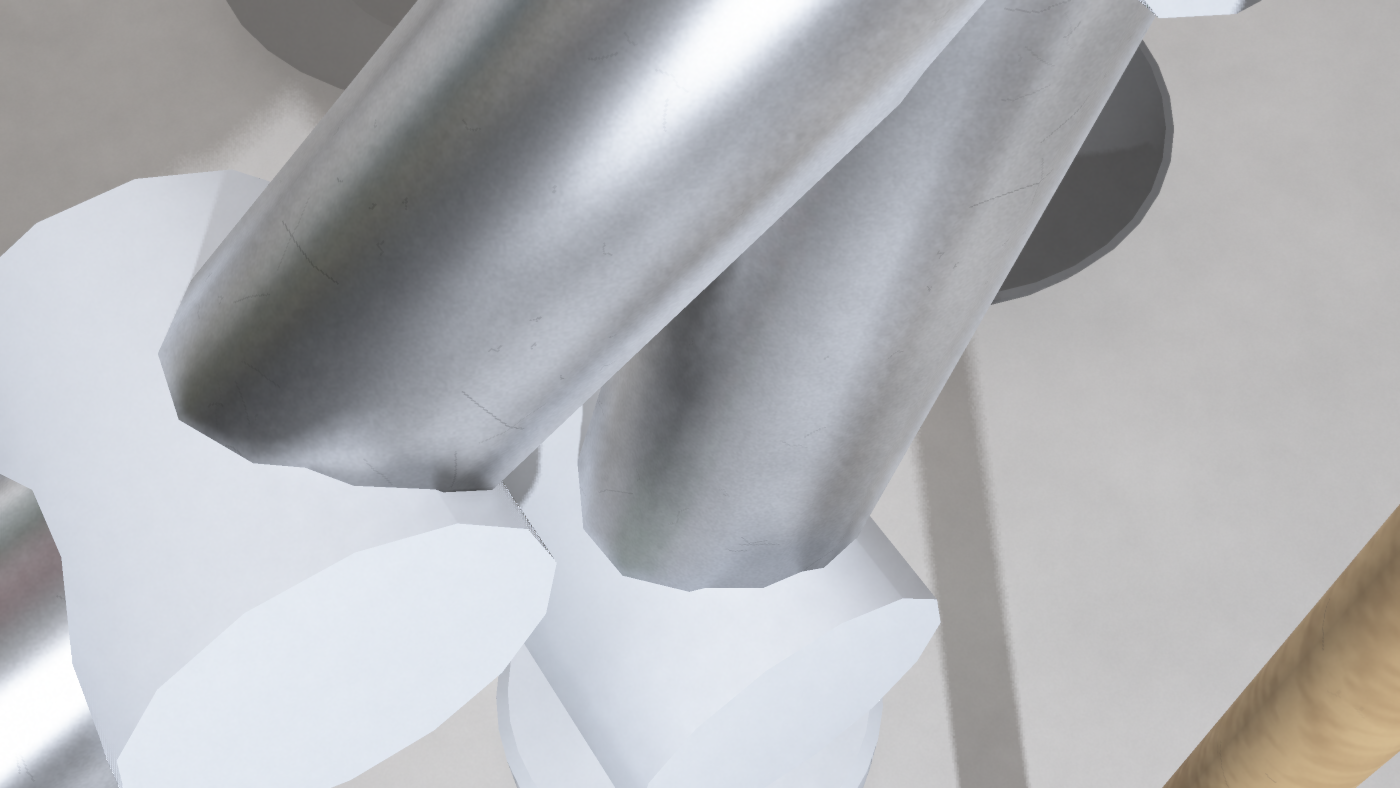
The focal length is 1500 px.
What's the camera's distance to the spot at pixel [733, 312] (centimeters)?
27.9 cm, roughly.
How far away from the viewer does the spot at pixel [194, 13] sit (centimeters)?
Depth: 65.6 cm.
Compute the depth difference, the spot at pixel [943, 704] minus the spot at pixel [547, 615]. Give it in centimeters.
Close to 13.2 cm.
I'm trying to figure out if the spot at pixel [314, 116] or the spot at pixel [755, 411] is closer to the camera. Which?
That's the spot at pixel [755, 411].
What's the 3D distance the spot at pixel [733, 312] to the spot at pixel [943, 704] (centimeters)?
That's roughly 25.0 cm.
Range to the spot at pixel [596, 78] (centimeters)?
The depth is 21.9 cm.
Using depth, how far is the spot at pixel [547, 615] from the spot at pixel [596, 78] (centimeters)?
approx 17.0 cm
